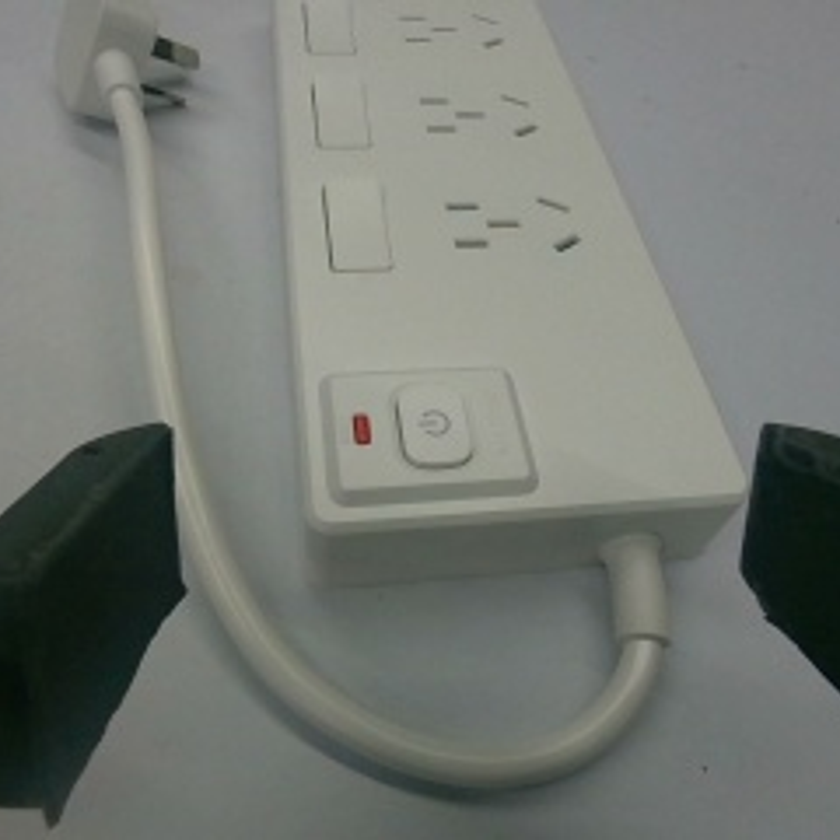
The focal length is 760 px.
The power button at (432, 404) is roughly 0.013 m across.
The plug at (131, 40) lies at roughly 0.210 m from the camera.
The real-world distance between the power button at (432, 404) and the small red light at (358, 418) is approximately 0.014 m.
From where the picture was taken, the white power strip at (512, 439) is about 0.145 m away.
